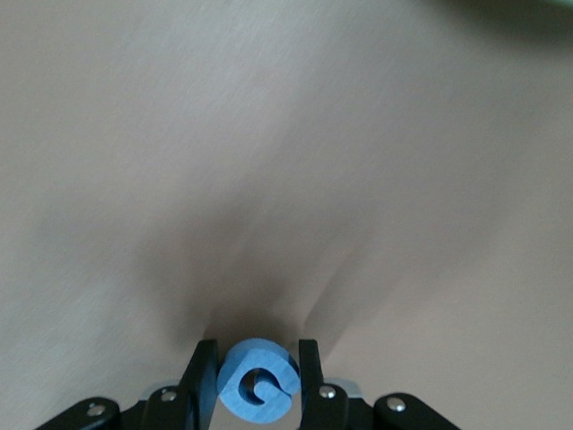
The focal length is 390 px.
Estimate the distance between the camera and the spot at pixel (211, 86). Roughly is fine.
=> 15 centimeters
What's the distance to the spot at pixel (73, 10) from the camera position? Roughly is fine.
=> 14 centimeters
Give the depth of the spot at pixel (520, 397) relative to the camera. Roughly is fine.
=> 19 centimeters
